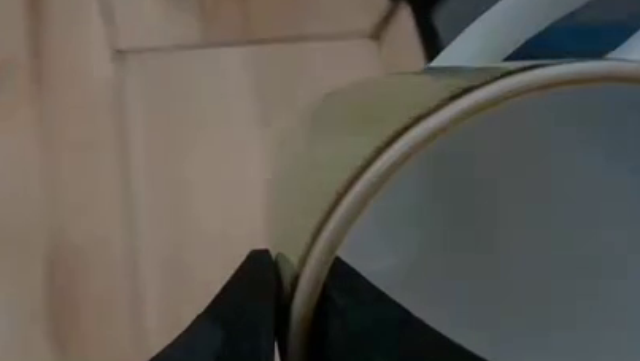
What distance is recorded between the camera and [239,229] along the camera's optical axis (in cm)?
34.8

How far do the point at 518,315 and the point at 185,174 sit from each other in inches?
10.52

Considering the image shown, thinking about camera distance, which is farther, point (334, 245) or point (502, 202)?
point (502, 202)

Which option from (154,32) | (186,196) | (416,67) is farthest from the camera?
(416,67)

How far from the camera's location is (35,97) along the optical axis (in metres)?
0.381

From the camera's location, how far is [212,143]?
36.0 centimetres

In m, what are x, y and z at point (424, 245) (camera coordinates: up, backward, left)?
(-0.014, -0.118, -0.023)

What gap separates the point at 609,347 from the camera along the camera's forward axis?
121 mm

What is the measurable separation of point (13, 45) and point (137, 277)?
21.6 centimetres

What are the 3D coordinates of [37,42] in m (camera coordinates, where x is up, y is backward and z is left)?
(0.114, -0.395, 0.231)

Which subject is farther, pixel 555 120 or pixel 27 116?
pixel 27 116

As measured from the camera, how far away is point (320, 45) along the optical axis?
406 millimetres

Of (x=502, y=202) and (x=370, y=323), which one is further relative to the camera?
(x=502, y=202)

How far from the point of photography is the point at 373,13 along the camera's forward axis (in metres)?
0.484

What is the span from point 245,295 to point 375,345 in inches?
0.92

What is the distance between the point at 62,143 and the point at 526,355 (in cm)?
35.9

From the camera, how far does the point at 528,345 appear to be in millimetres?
123

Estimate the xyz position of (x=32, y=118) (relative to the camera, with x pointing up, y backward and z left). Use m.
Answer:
(0.049, -0.375, 0.224)

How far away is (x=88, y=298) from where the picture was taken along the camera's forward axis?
1.141 feet

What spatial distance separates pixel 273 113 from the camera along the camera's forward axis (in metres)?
0.379

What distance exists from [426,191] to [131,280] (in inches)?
11.80

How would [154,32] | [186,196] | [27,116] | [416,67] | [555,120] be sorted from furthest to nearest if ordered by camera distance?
1. [416,67]
2. [154,32]
3. [27,116]
4. [186,196]
5. [555,120]
